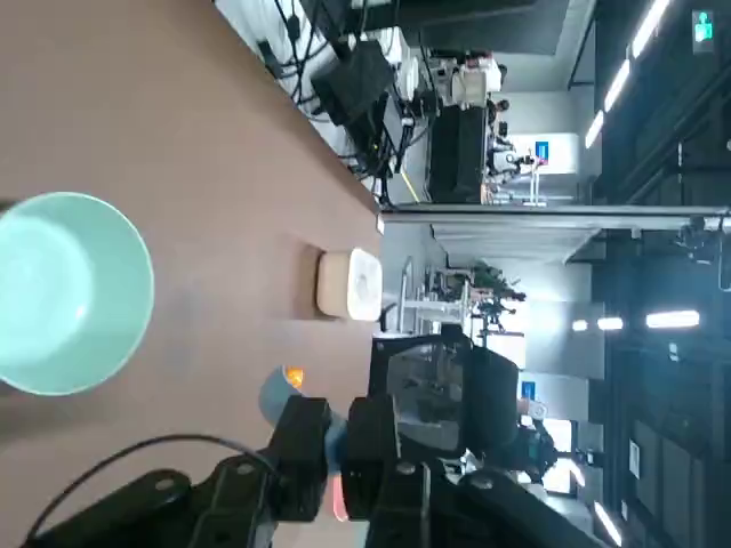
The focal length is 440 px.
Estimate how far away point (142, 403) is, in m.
0.38
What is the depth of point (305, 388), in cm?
71.6
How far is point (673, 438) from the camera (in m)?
5.75
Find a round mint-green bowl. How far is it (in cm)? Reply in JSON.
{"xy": [77, 280], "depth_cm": 30.9}
